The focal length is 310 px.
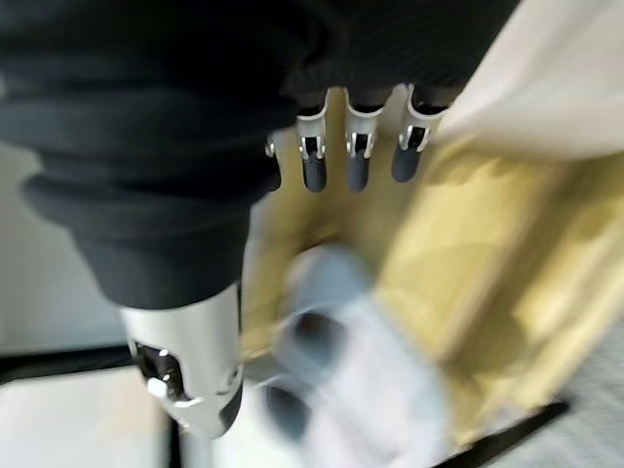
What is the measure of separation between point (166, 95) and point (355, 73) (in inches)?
1.83

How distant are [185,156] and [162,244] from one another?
15mm

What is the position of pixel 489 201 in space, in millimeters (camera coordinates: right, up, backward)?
(139, 34, -221)

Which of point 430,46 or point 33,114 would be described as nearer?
point 33,114

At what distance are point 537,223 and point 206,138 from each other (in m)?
0.289

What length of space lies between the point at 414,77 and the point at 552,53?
0.166 m

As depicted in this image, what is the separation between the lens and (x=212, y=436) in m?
0.086

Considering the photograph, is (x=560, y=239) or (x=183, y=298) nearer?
(x=183, y=298)

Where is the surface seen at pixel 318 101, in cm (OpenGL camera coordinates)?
(0.8, 5.4, -11.3)

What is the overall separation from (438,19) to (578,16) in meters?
0.173

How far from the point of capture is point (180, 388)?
70 mm

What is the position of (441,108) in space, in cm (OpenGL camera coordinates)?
(6.0, 5.9, -12.9)

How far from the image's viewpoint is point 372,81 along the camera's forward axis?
7.5 centimetres

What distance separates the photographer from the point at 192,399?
0.073 m

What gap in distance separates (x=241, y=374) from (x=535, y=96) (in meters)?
0.240

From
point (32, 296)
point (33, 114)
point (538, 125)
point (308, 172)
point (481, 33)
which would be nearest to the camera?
point (33, 114)

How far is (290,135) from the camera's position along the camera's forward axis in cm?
23.7

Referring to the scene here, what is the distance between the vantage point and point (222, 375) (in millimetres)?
74

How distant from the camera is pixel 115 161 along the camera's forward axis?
4.6 cm

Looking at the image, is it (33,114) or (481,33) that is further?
(481,33)

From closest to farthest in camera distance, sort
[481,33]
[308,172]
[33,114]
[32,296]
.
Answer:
1. [33,114]
2. [481,33]
3. [308,172]
4. [32,296]

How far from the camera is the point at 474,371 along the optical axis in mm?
264

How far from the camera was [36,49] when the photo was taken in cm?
4.1
